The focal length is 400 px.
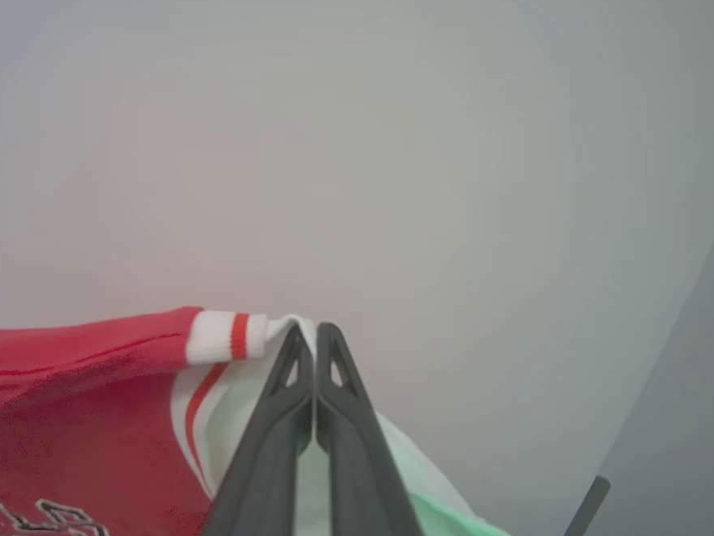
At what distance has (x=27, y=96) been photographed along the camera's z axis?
24.1 centimetres

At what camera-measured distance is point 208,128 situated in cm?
25.1

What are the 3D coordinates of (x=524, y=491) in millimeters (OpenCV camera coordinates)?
(154, 207, 388)

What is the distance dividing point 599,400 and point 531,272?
0.138 metres

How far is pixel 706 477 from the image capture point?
42.1 cm

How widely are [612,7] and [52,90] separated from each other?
376 mm

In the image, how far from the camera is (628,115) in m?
0.265

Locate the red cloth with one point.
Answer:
(36, 379)

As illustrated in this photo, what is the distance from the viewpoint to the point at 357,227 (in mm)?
281

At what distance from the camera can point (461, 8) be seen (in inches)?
10.79

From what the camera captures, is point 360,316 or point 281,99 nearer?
point 281,99

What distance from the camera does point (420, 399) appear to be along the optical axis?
1.126 ft

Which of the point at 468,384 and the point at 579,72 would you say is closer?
the point at 579,72

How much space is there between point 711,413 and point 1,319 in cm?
63.4

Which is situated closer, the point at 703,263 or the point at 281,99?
the point at 281,99

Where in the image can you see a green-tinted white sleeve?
(441,508)

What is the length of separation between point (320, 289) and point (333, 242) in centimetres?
3.9

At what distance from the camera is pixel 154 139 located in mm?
252

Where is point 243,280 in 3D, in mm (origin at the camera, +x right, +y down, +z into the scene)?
(-86, 10, 295)
